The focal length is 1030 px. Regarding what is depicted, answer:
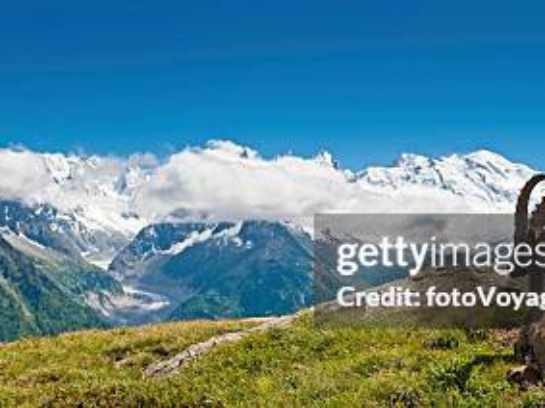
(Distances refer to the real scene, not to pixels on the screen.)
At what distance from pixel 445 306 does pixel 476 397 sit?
34.4 feet

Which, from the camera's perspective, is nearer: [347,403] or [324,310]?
[347,403]

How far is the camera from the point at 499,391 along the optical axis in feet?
83.8

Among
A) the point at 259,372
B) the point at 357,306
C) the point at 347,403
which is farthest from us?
the point at 357,306

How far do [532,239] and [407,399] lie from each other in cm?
744

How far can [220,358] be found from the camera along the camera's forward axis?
1261 inches

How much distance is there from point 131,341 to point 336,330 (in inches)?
289

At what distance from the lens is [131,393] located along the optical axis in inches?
995

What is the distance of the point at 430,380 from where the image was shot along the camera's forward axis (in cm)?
2693

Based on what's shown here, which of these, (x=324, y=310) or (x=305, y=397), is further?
(x=324, y=310)

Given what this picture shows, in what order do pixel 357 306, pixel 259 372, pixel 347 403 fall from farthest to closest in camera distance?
1. pixel 357 306
2. pixel 259 372
3. pixel 347 403

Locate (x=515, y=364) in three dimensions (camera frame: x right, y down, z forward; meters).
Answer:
(6.55, 4.35, 28.37)

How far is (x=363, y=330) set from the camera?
117 ft

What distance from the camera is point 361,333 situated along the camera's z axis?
34.9 m

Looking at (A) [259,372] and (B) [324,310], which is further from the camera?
(B) [324,310]

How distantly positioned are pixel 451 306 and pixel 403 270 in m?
6.35

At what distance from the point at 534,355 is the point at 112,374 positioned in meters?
12.8

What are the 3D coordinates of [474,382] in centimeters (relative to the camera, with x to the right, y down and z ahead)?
(508, 448, 2632)

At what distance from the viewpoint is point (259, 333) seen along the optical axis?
115 feet

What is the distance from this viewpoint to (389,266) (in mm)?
38409

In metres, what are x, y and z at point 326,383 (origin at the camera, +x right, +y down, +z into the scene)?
(1.45, 4.88, 28.10)

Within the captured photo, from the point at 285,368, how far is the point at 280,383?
2494mm

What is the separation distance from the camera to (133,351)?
35984 millimetres
